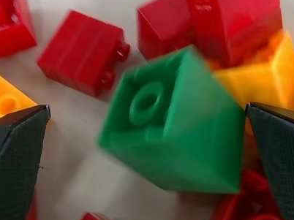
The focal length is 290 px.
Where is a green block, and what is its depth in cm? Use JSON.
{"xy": [172, 119], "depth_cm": 7.8}
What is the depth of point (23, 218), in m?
0.078
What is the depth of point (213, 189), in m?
0.095
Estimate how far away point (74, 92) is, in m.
0.136
